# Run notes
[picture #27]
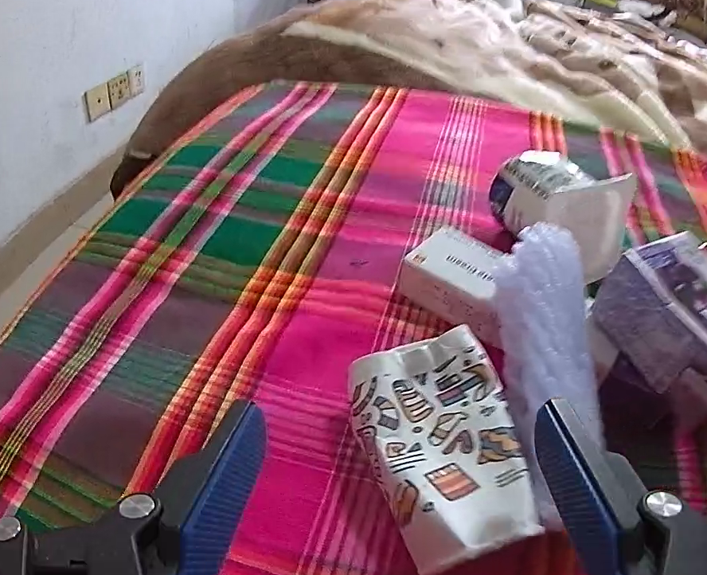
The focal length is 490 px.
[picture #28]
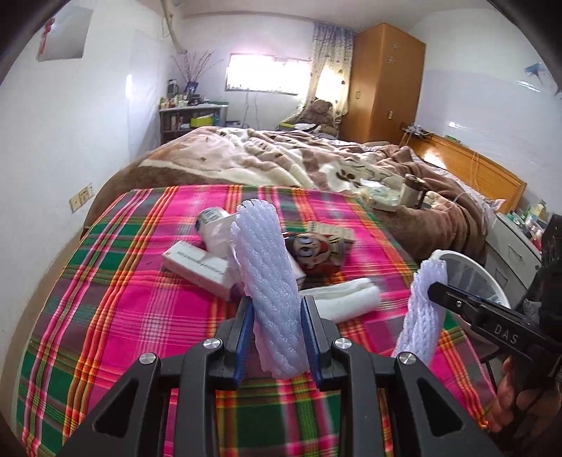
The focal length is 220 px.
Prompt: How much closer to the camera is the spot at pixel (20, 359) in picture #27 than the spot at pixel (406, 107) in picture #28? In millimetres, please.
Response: 1389 millimeters.

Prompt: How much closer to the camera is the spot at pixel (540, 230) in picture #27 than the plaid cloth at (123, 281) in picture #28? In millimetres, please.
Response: 41 millimeters.

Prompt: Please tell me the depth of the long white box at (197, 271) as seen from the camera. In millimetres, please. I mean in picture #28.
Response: 228 millimeters.

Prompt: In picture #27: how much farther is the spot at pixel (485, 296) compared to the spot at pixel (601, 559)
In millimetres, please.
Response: 137 millimeters.

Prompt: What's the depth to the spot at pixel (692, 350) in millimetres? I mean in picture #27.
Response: 142 millimeters.

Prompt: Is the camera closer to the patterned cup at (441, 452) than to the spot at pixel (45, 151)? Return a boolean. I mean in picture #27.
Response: True

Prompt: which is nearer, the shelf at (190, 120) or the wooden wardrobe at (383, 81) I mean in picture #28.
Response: The wooden wardrobe.

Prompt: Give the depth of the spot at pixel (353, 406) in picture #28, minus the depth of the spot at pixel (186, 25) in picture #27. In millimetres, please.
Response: -1328 millimeters.

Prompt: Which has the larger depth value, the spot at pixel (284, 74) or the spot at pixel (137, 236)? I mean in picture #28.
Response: The spot at pixel (284, 74).

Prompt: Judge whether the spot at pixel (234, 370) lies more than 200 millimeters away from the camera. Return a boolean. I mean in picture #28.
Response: False

